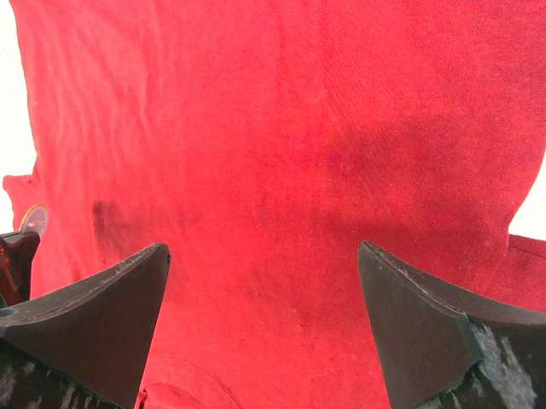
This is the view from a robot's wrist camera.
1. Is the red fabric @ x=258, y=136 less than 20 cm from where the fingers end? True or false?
True.
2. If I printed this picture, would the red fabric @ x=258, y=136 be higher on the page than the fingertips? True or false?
True.
